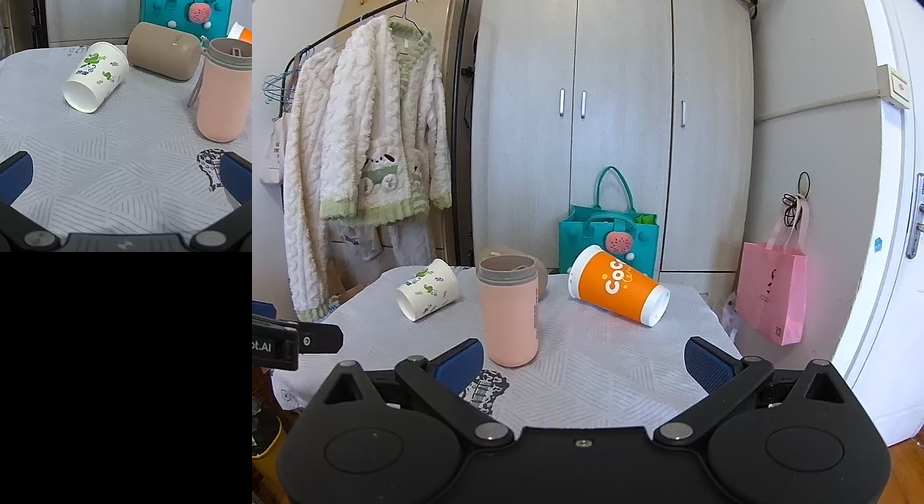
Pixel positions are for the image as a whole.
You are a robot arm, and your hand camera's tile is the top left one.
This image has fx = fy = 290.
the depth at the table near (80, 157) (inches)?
12.5 in.
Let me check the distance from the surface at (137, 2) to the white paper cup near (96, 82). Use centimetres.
76.6 cm.
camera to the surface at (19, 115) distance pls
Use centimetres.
37.2 cm.
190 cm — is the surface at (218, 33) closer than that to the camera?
Yes.
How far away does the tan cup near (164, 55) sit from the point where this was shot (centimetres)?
43.3 cm.
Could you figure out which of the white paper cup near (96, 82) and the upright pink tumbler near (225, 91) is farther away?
The white paper cup.
